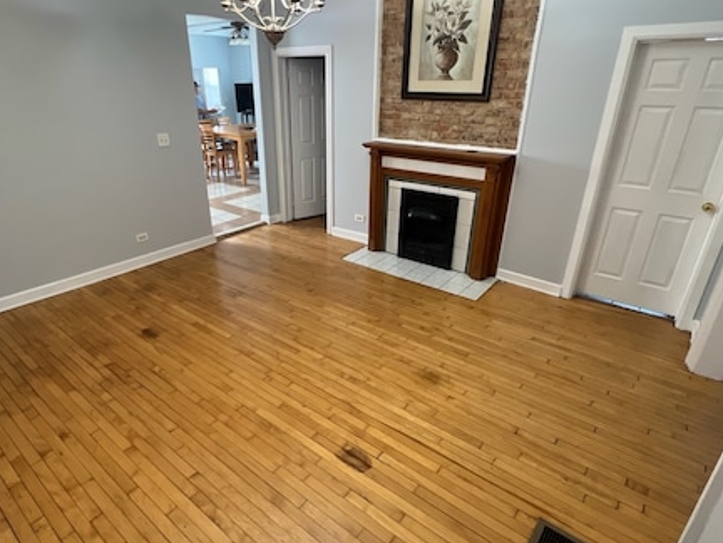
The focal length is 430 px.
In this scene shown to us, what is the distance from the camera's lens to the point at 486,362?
2.96m

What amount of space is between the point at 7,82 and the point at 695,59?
15.8ft

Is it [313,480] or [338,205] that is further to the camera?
[338,205]

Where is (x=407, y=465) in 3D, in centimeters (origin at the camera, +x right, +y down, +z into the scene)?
(22, 97, 214)

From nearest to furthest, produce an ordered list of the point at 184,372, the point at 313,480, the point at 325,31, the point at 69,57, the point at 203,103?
the point at 313,480, the point at 184,372, the point at 69,57, the point at 325,31, the point at 203,103

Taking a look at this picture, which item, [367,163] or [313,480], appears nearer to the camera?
[313,480]

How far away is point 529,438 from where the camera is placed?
2357mm

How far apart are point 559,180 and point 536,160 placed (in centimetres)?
25

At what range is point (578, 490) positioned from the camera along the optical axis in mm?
2079

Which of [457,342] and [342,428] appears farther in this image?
[457,342]

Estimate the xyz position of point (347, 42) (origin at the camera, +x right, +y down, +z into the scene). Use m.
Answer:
(-0.17, -2.27, 4.25)

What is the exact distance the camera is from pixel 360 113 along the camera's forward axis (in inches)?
174

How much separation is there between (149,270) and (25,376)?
1.67 m

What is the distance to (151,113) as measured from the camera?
385 centimetres

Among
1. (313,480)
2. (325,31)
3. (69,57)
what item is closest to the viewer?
(313,480)

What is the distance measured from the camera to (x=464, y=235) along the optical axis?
4.12m

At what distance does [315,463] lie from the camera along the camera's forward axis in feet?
6.93

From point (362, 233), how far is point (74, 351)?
3092mm

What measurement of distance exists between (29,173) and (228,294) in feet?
6.03

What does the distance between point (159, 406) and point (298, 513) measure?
110 centimetres

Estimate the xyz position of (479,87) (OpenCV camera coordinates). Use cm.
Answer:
(97, -155, 370)

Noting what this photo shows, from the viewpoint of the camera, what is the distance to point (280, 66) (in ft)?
16.0

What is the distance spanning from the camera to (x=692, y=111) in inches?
122
